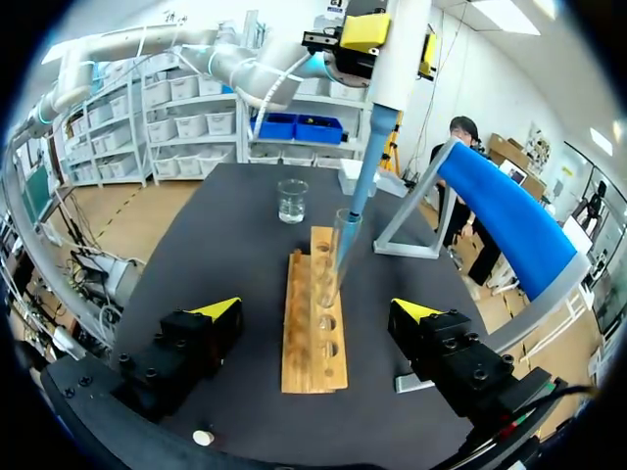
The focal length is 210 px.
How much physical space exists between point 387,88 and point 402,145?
257.2 cm

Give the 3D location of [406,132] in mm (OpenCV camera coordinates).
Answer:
(1075, -1164, 2160)

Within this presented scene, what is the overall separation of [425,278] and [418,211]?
0.275 meters

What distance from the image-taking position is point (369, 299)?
1.098 feet

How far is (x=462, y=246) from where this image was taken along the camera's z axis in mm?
1738

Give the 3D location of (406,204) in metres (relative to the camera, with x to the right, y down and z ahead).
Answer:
(0.166, -0.046, 0.363)

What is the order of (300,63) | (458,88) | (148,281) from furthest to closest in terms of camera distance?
(458,88) > (148,281) > (300,63)

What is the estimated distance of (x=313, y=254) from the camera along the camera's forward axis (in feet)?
0.943

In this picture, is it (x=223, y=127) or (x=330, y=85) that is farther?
(x=223, y=127)

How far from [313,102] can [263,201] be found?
1.966m

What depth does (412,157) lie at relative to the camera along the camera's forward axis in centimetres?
237.1

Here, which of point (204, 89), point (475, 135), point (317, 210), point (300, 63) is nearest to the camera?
point (300, 63)

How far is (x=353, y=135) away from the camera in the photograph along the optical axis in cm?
220.7

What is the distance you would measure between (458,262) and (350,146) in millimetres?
1479

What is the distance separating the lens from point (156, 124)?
1.416m

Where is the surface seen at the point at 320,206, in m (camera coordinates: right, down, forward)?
(0.008, -0.058, 0.538)

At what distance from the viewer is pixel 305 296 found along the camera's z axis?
1.001 feet

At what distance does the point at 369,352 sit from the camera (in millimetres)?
259

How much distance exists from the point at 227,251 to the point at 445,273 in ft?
1.535

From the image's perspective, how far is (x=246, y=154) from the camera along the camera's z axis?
1.816 metres

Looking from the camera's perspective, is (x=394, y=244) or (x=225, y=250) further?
(x=394, y=244)

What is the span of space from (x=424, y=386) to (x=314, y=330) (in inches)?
7.69

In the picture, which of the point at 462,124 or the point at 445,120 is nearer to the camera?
the point at 462,124
